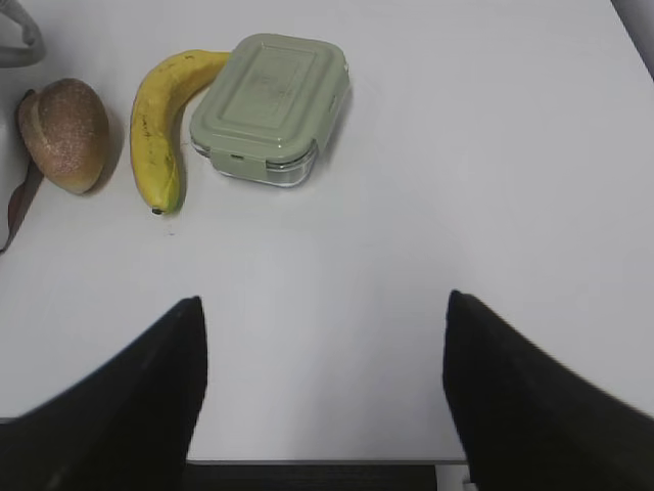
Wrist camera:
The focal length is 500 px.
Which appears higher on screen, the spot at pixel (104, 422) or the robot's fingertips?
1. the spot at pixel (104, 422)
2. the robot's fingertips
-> 2
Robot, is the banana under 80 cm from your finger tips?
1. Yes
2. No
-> 1
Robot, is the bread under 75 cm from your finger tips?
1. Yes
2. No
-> 1
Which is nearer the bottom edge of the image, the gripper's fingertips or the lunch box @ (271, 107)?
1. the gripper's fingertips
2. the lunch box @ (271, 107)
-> 1
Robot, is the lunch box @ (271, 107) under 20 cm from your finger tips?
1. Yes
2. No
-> 2
